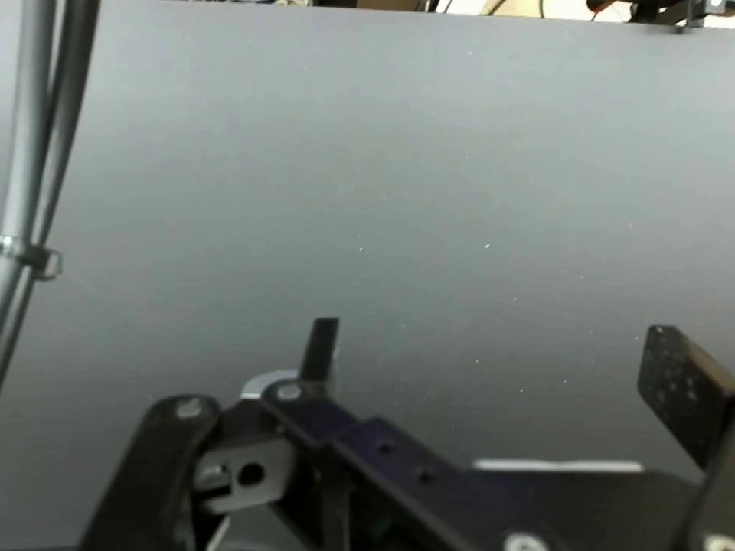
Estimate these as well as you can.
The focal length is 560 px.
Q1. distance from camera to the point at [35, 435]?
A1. About 53.0 centimeters.

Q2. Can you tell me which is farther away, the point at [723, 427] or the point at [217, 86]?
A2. I think the point at [217, 86].

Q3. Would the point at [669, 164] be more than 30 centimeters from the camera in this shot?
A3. Yes

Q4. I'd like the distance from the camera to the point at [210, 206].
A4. Looks like 51.6 centimeters.

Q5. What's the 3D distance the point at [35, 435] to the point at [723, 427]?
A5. approx 57.3 centimeters

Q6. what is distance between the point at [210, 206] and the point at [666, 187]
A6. The distance is about 44.1 centimeters.

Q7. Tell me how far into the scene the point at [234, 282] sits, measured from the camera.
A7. It's roughly 52.5 centimeters from the lens.

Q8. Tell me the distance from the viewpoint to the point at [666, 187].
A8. 54.8 centimeters.

